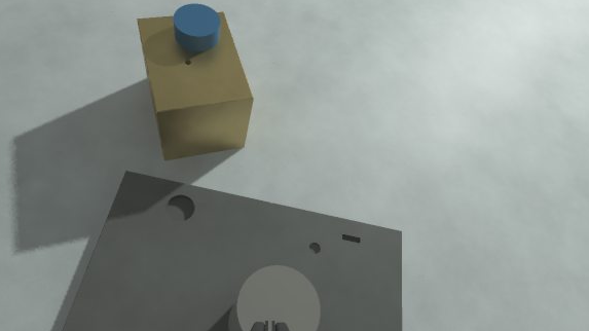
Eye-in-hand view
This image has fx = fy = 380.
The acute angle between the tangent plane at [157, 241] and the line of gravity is 90 degrees.
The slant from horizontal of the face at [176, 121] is 90 degrees.
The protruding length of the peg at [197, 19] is 1.4 centimetres.
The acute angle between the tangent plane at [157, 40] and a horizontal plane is 0 degrees.
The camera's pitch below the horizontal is 58 degrees.
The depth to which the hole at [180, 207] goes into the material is 0.6 centimetres.
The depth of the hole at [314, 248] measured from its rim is 0.3 centimetres.
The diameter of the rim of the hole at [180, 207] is 2.0 centimetres.
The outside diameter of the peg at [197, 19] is 3.2 centimetres.
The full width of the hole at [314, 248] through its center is 0.8 centimetres.
